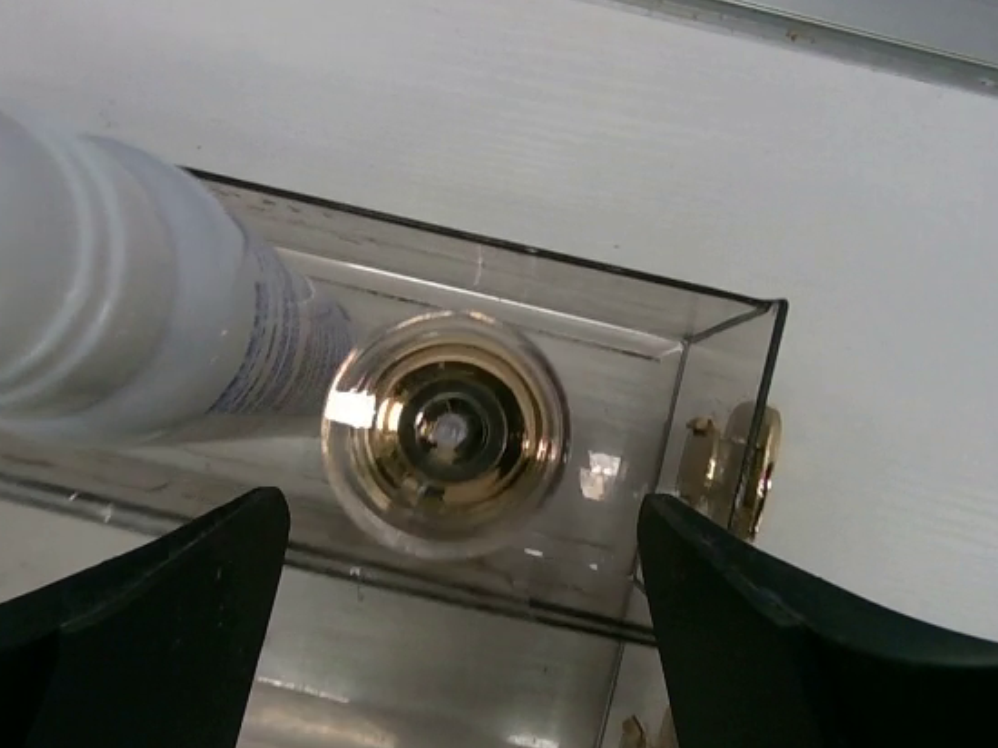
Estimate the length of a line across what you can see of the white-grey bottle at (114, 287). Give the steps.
Actual span ≈ 3.6 cm
Edges: (77, 437), (147, 155)
Span in pixels = √((147 - 77)² + (437 - 155)²) = 291 px
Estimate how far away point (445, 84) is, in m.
0.216
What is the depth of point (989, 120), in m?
0.218
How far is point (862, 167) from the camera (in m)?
0.217
